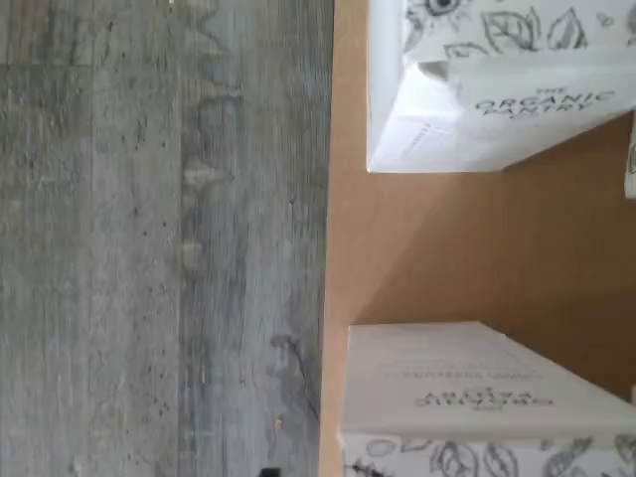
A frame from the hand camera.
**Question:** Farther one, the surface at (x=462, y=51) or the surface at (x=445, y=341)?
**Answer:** The surface at (x=445, y=341).

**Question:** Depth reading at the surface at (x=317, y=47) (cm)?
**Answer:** About 37.2 cm.

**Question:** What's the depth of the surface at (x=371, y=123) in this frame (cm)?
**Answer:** About 26.2 cm.

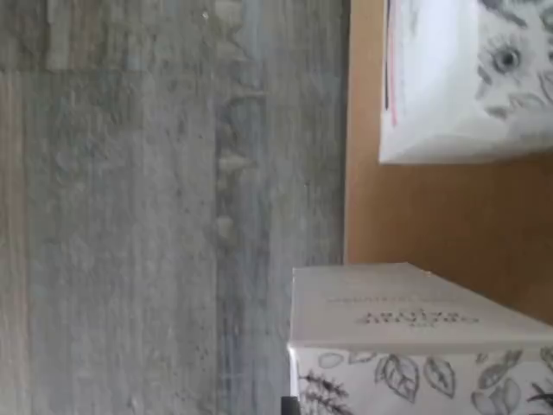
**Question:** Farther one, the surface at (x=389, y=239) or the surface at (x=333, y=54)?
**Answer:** The surface at (x=333, y=54).

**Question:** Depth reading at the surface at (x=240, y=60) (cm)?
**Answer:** About 38.8 cm.

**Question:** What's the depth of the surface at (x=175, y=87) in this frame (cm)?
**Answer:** About 38.9 cm.

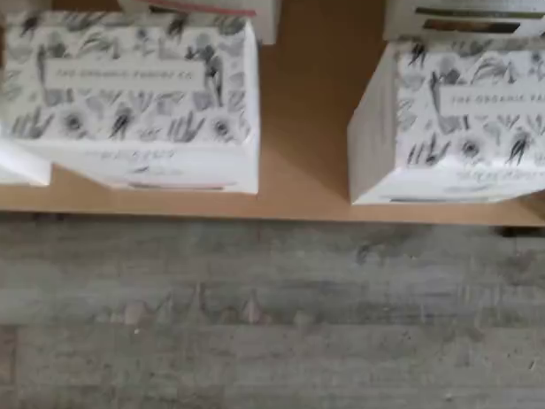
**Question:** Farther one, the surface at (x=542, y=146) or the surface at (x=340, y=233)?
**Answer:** The surface at (x=340, y=233).

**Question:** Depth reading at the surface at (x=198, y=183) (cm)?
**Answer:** About 37.7 cm.

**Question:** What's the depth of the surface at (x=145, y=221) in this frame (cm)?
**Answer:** About 51.0 cm.

